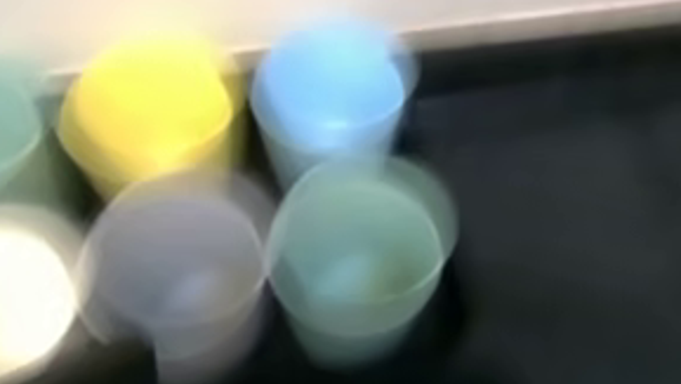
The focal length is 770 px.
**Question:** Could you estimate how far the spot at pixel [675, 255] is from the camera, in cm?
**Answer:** 43.6 centimeters.

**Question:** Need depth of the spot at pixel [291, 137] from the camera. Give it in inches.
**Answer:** 14.4 inches.

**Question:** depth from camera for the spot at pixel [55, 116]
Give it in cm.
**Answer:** 37.0 centimeters.

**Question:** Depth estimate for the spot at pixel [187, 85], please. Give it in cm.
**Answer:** 37.6 centimeters.

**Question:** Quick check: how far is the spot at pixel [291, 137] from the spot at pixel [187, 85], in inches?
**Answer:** 2.2 inches.

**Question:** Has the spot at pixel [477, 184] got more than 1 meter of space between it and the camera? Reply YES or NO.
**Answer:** NO.

